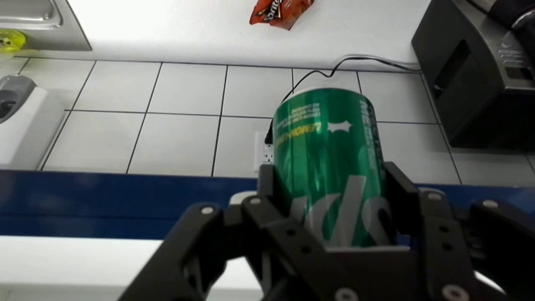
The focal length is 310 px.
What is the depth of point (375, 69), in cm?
95.4
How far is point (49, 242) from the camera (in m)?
0.315
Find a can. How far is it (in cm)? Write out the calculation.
Pixel: (328, 138)
Opposite edges: (276, 176), (383, 162)
Span in pixels = √((383 - 276)² + (176 - 162)²) = 108 px
True span ≈ 5.1 cm
Distance from the camera = focal length × true span / span in pixels = 310 × 5.1 / 108 = 14.6 cm
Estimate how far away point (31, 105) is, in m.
0.719
